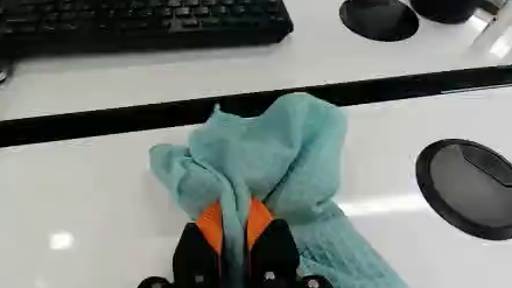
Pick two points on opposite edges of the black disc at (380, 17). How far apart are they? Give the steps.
True size ≈ 8.9 cm
Endpoints: (341, 8), (418, 27)
Size in pixels = sqrt((418 - 341)^2 + (27 - 8)^2) = 79 px
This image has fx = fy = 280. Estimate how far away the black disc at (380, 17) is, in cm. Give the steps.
Depth = focal length * true size / size in pixels = 280 * 8.9 / 79 = 31.5 cm
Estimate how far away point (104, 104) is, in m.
0.26
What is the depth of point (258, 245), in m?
0.14
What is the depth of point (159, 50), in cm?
30.1
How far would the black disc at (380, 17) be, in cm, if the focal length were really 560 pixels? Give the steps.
Depth = focal length * true size / size in pixels = 560 * 8.9 / 79 = 63.1 cm
